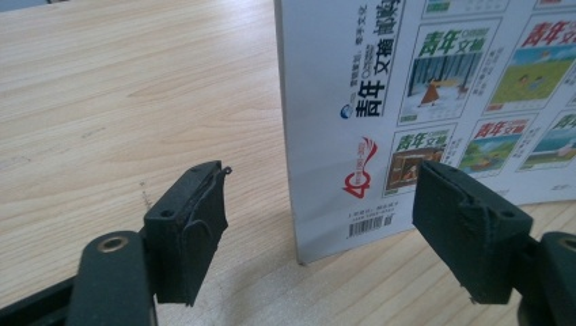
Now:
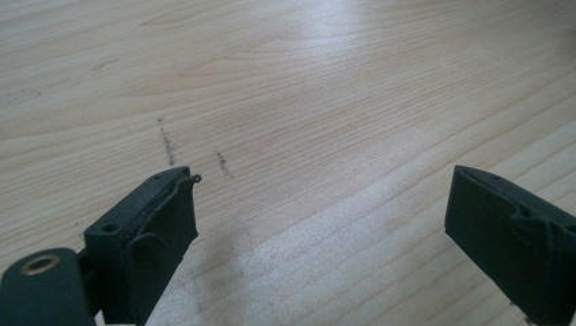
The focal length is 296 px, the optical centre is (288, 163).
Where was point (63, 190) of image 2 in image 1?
[47, 253]
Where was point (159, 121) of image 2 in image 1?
[141, 185]
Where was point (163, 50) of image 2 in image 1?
[147, 119]
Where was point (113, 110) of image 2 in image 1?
[99, 175]
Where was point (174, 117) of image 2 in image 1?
[155, 181]
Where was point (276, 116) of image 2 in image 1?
[247, 178]
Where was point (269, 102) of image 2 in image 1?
[241, 166]
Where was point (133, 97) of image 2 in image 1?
[118, 162]
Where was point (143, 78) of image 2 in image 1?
[128, 145]
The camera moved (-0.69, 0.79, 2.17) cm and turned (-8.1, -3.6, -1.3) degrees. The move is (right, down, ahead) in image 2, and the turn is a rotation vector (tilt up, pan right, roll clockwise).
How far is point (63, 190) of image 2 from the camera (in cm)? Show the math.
Same point in image 1: (47, 253)
Lens distortion: small
With the camera's turn undone = (47, 253) rotated by (8.1, 3.6, 1.3) degrees = (82, 201)
Disparity in x = 82 - 63 = 19 px
Pixels from centre = 82 - 288 = -206 px
Depth = (focal length * move right - pixels from centre * move ahead) / disparity = (296 * (-0.69) - (-206) * 2.17) / 19 = (-204.24 - (-447.02)) / 19 = 242.78 / 19 = 12.8 cm
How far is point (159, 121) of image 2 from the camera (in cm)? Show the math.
Same point in image 1: (141, 185)
Lens distortion: small
With the camera's turn undone = (141, 185) rotated by (8.1, 3.6, 1.3) degrees = (164, 140)
Disparity in y = 140 - 121 = 19 px
Pixels from centre = 140 - 163 = -23 px
Depth = (focal length * move down - pixels from centre * move ahead) / disparity = (296 * 0.79 - (-23) * 2.17) / 19 = (233.84 - (-49.91)) / 19 = 283.75 / 19 = 14.9 cm
